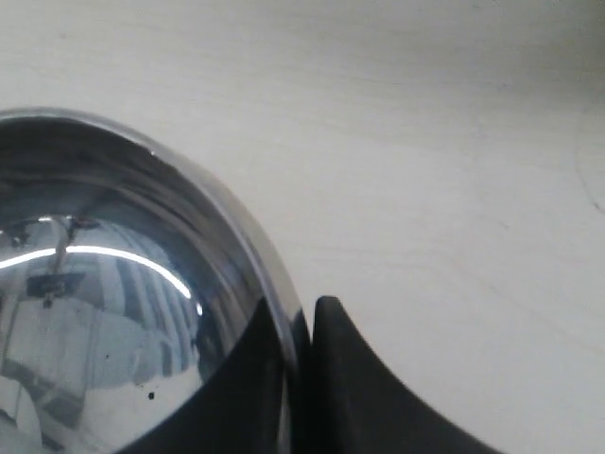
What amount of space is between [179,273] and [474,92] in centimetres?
12.1

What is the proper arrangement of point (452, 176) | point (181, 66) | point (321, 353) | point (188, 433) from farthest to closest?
point (181, 66) > point (452, 176) > point (321, 353) > point (188, 433)

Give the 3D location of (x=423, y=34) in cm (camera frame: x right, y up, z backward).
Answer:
(4.6, 6.6, -17.7)

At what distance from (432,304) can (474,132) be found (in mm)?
62

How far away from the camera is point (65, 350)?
0.143m

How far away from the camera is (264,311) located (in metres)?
0.106

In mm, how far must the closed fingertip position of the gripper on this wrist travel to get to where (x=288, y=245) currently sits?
53

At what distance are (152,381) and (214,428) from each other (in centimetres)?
8.6

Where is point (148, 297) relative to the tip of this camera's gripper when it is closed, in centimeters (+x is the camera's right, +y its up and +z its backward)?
(-4.7, 0.4, -2.5)

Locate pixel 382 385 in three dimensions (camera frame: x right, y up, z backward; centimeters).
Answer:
(1.3, -2.9, -7.8)

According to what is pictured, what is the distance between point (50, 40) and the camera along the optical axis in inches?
7.85

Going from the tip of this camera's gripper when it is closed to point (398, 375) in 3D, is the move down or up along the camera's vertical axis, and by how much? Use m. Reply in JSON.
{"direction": "down", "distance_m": 0.024}

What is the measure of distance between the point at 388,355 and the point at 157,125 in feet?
0.402

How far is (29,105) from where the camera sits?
0.195m

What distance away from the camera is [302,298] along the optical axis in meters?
0.165

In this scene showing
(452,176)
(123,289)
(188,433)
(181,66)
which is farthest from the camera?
(181,66)

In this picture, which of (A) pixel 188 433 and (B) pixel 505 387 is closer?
(A) pixel 188 433

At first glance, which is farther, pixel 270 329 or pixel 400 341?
pixel 400 341

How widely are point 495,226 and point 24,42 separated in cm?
20.5

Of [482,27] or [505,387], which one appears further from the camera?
[482,27]

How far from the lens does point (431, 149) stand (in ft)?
0.552

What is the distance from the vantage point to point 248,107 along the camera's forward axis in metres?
0.181

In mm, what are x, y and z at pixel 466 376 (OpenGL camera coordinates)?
(54, -55, -153)

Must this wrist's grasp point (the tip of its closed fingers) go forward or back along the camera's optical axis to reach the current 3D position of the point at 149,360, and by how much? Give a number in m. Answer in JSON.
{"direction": "forward", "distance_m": 0.022}

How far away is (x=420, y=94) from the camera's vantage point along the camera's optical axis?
173 mm

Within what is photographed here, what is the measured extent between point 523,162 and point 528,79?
0.031m

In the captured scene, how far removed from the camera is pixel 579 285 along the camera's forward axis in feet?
0.504
